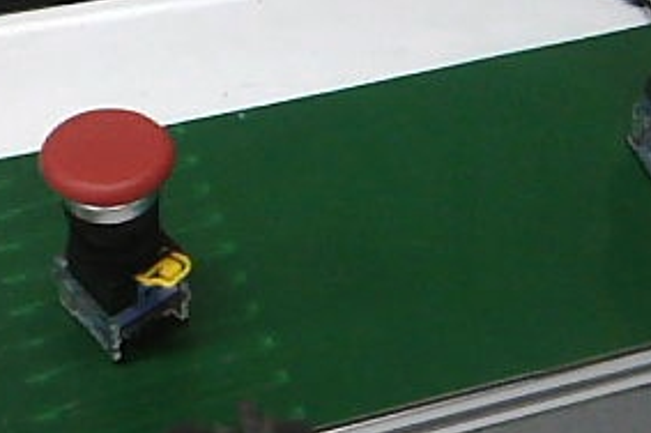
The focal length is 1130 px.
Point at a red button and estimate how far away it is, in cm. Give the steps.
Position in the image: (106, 157)
Opposite edges: (40, 157), (173, 157)
Size in pixels = 173 - 40 = 133 px
Real size ≈ 3.7 cm
Depth = focal length * real size / size in pixels = 1130 * 3.7 / 133 = 31.4 cm
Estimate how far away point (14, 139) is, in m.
0.529
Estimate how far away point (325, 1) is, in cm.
60.1
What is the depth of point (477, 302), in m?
0.373
